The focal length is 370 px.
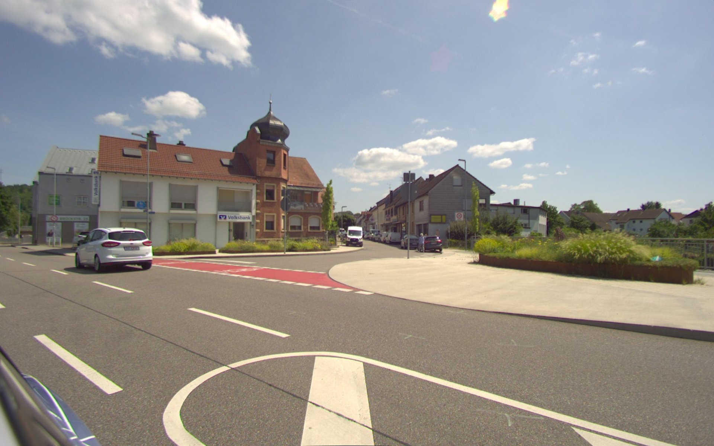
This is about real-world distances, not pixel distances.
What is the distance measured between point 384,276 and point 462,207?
118 ft

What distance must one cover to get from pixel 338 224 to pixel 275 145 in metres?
33.0

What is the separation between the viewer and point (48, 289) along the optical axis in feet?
31.2

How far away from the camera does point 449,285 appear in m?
9.22

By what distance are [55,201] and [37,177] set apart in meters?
13.3

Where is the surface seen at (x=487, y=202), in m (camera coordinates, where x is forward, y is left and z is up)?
(45.19, -16.55, 2.30)

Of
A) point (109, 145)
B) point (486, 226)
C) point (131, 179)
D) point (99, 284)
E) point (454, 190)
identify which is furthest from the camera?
point (454, 190)

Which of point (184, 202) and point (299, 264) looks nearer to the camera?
point (299, 264)

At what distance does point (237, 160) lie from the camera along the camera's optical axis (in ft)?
123

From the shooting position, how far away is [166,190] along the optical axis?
30552 millimetres

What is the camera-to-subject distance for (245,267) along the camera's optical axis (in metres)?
15.7

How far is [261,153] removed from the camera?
115ft

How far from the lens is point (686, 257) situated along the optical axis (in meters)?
10.3

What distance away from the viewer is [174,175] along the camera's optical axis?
30637 mm

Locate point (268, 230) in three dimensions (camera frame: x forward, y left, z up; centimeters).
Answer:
(3588, 804, -78)

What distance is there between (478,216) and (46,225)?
49934mm

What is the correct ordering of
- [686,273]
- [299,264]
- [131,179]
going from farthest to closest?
[131,179] → [299,264] → [686,273]

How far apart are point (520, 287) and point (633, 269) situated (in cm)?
320

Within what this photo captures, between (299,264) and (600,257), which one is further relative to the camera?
(299,264)

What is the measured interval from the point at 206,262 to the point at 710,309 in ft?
59.4

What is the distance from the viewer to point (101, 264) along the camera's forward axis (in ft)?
42.3

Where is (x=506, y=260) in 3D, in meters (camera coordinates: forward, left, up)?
(12.17, -5.10, -1.25)
